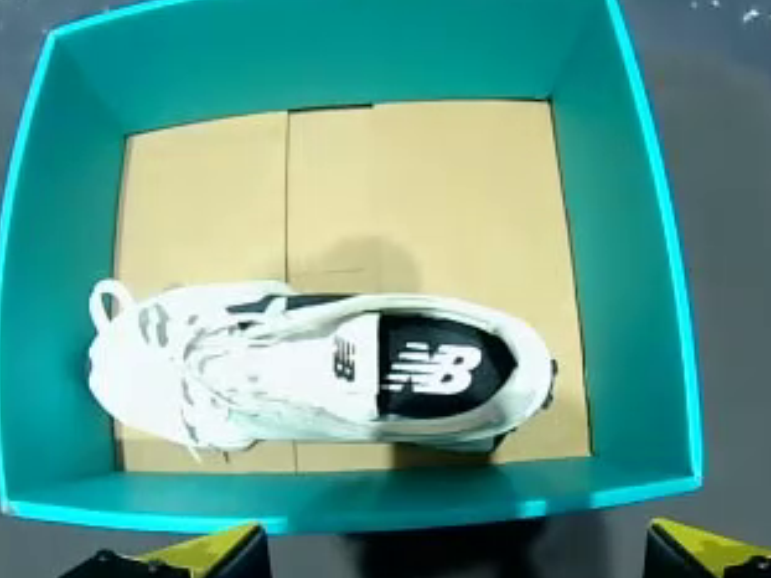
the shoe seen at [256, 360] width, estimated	74 mm
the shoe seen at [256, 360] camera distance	258 mm
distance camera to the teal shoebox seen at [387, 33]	299 mm
